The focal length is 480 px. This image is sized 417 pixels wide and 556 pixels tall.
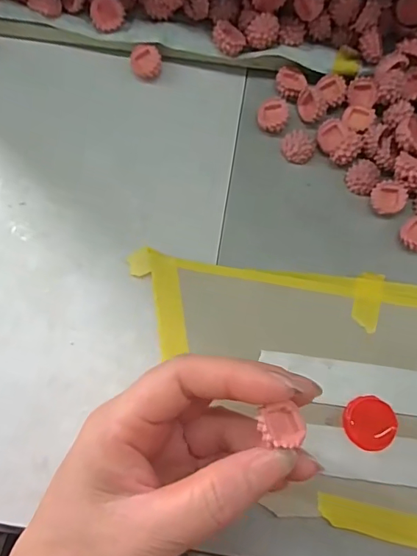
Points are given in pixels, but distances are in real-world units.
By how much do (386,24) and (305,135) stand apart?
0.087 metres

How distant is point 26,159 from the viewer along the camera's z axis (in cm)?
29.3

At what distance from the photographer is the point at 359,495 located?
0.236 m

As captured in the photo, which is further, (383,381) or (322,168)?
(322,168)

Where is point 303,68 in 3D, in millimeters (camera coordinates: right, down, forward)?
(59, -129, 305)

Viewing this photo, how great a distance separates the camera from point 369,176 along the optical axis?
0.933 feet

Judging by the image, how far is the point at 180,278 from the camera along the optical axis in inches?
10.61

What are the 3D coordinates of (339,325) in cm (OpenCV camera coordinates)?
(7.2, 2.7, 26.3)

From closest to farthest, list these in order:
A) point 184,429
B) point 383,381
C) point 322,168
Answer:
point 184,429 < point 383,381 < point 322,168

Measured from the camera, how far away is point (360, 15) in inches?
11.38

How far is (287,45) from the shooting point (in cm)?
30.2

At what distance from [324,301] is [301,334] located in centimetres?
2.4

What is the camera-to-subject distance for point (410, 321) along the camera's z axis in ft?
0.870

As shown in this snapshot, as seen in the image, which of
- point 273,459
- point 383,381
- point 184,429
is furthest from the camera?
point 383,381

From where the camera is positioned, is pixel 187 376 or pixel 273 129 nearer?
pixel 187 376

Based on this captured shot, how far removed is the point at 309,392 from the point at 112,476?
0.084 meters

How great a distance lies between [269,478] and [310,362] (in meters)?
0.091

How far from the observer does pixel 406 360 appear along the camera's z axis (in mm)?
259

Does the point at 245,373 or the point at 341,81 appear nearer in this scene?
the point at 245,373

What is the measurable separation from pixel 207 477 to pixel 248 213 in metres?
0.163

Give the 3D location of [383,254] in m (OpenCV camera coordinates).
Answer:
(0.100, -0.013, 0.275)

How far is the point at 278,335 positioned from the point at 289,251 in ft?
0.169

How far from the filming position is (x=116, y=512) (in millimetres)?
172
